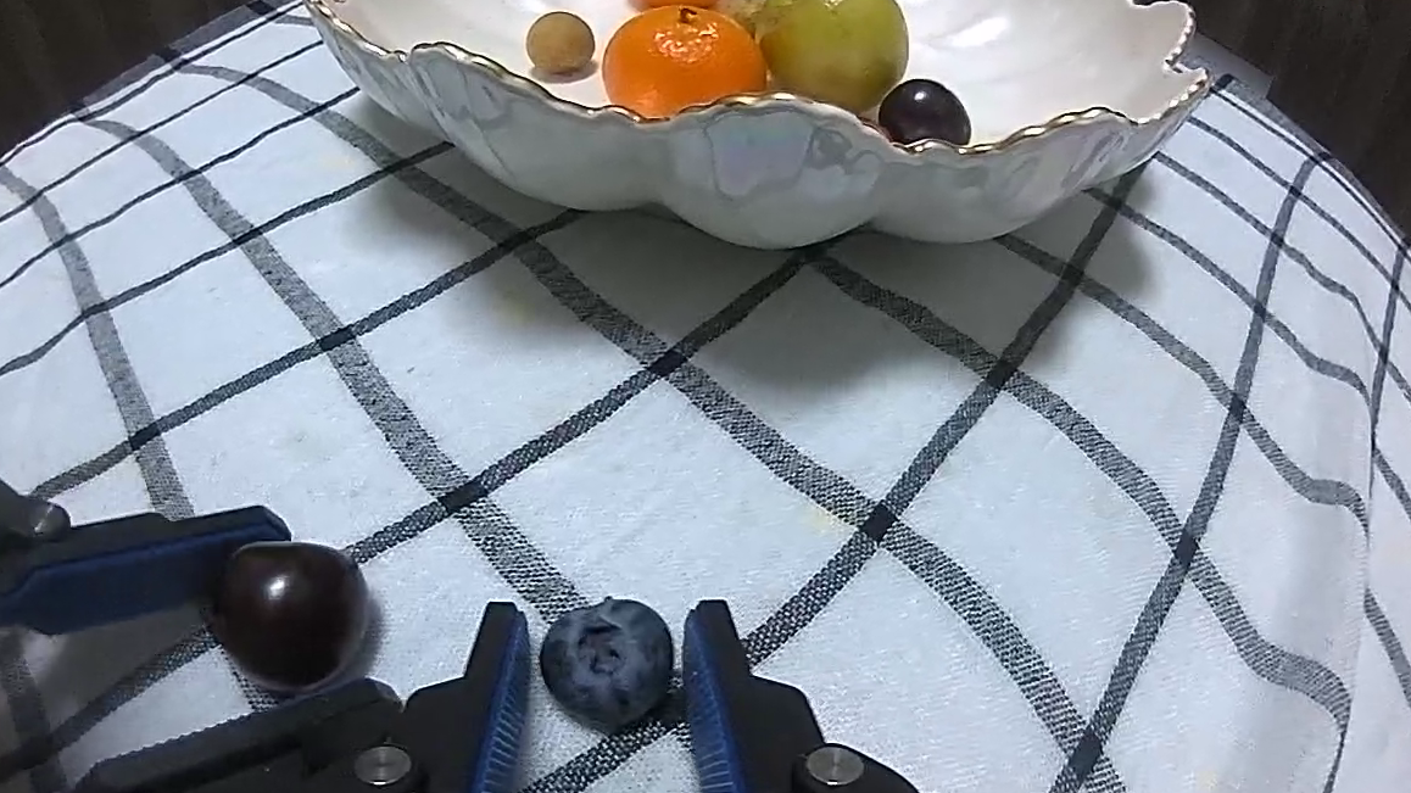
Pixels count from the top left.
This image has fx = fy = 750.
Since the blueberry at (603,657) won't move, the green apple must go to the left in the image to meet it.
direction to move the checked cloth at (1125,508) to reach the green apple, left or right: left
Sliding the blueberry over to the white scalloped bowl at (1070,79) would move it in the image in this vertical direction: up.
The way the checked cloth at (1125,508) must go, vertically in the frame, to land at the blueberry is down.
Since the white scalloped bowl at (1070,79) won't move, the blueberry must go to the right in the image to meet it.
